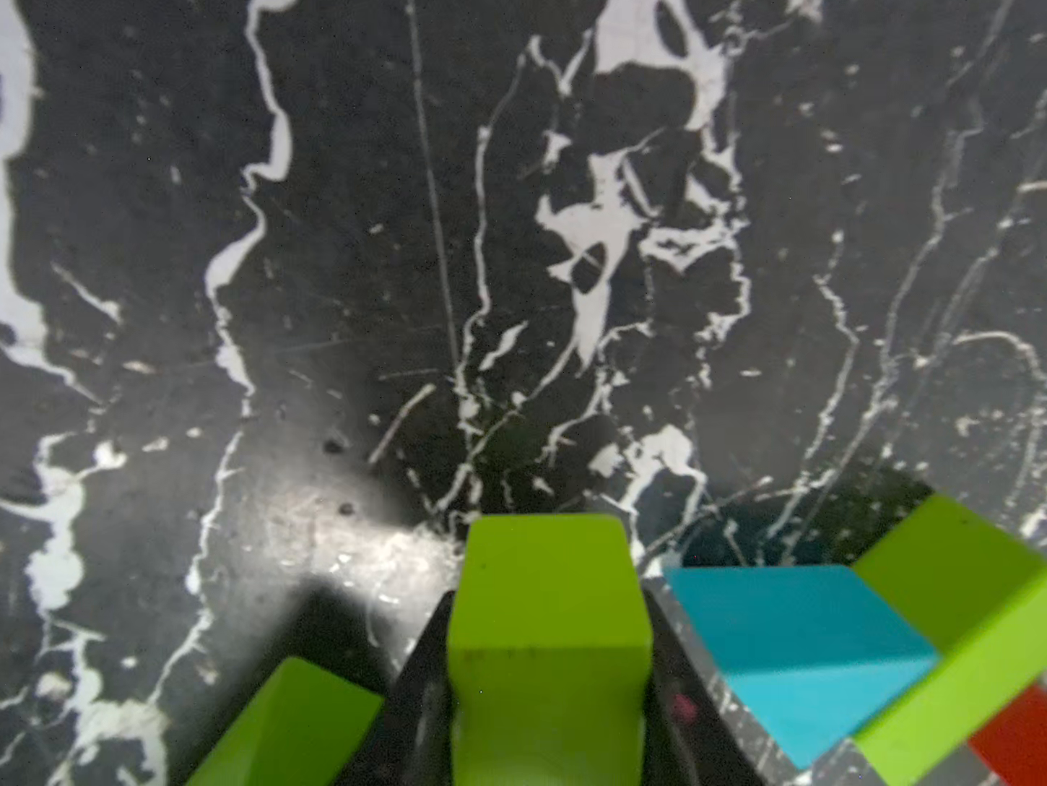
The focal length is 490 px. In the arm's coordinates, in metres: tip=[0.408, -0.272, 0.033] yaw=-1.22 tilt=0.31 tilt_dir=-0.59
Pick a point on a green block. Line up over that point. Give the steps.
Green block: at (545, 638)
Spot straight below the gripper: (550, 620)
Offset right in the picture: about -0.006 m
Offset up in the picture: about 0.020 m (as if seen from straight overhead; perspective puts the point's pixel below the landing spot)
Picture right, in the arm's axes = (cos(yaw), sin(yaw)) = (cos(-1.22), sin(-1.22)) = (0.344, -0.939)
Picture up, in the arm's axes = (-sin(yaw), cos(yaw)) = (0.939, 0.344)
Move = offset right * picture right + offset up * picture up = -0.006 * (0.344, -0.939) + 0.020 * (0.939, 0.344) = (0.017, 0.013) m
New position = tip + move = (0.408, -0.272) + (0.017, 0.013) = (0.425, -0.259) m
Distance to move = sqrt(0.017^2 + 0.013^2) = 0.021 m
Lined up before moving (within 0.02 m)? 0.021 >= 0.02, so no
